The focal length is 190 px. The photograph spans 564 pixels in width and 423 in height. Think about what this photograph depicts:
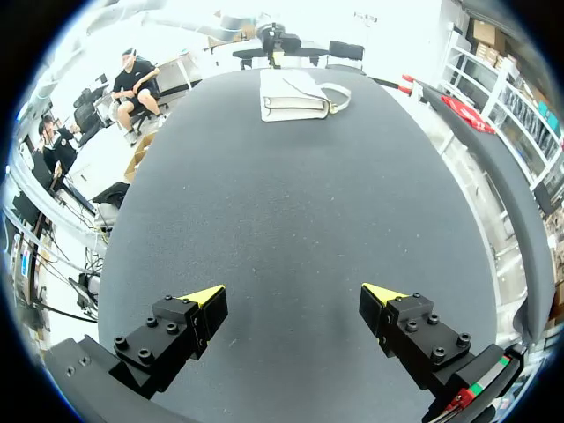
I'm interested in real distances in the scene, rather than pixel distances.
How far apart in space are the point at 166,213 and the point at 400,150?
1.431ft

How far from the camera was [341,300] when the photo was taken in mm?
185

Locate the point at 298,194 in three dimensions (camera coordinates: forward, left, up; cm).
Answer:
(25.1, -0.8, 3.3)

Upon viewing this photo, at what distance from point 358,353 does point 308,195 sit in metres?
0.21

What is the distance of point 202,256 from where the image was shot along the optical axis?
0.20 meters

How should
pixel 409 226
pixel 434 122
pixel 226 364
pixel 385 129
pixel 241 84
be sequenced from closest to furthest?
1. pixel 226 364
2. pixel 409 226
3. pixel 385 129
4. pixel 241 84
5. pixel 434 122

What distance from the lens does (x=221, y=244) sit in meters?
0.21

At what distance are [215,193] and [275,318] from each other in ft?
0.60

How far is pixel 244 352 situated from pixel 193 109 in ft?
1.75

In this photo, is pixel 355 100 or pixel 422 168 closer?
pixel 422 168

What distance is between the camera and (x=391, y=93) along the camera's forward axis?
2294 mm

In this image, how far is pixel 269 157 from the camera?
28.5cm

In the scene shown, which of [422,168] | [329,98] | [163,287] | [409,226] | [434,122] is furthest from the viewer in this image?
[434,122]

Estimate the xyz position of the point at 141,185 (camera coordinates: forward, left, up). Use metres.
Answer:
(0.256, 0.278, 0.062)

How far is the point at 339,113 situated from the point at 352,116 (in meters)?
0.03

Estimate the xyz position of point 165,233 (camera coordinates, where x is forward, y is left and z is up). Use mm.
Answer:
(215, 176, -20)

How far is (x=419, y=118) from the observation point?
1.88 meters

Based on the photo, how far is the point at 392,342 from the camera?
0.199ft

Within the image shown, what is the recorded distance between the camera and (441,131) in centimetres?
180.4

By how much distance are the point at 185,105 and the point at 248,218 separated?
45.7 centimetres

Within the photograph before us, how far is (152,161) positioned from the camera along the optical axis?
11.28 inches

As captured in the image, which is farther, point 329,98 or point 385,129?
point 329,98

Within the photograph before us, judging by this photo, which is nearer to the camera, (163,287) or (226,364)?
(226,364)
